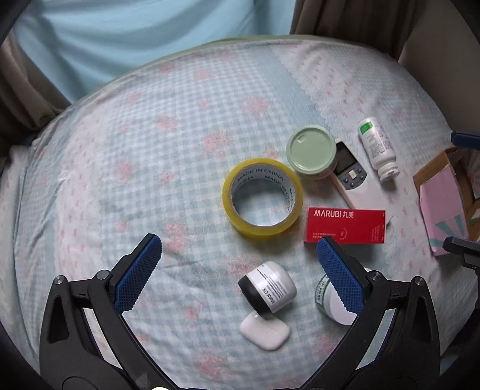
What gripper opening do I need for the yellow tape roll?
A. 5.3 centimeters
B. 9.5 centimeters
B. 9.5 centimeters
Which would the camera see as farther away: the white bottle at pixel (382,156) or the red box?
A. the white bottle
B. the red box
A. the white bottle
